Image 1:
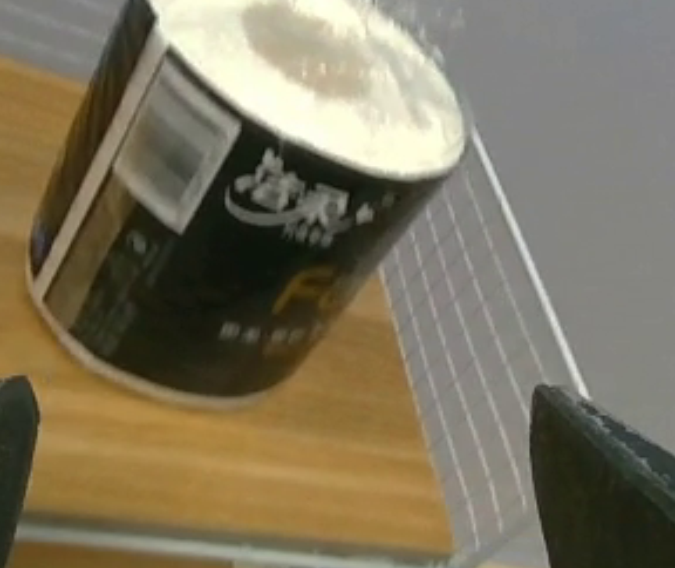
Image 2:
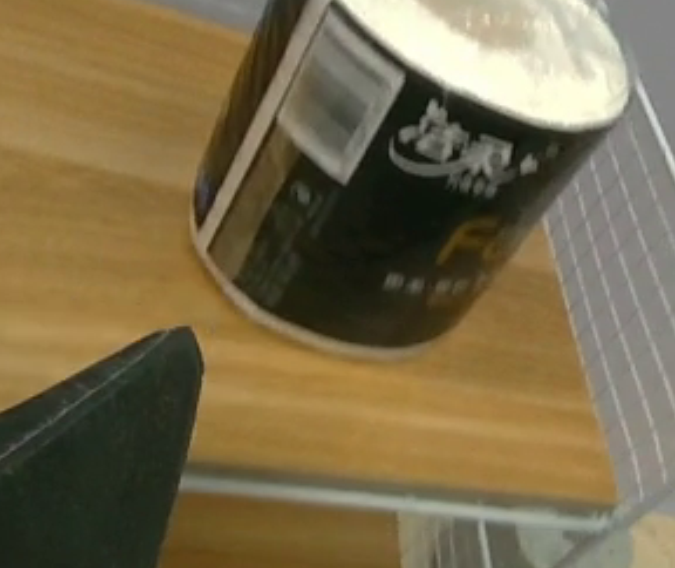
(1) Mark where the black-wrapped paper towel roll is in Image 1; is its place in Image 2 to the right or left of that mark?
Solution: right
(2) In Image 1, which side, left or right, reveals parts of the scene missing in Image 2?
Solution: right
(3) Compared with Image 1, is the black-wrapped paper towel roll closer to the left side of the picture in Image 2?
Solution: no
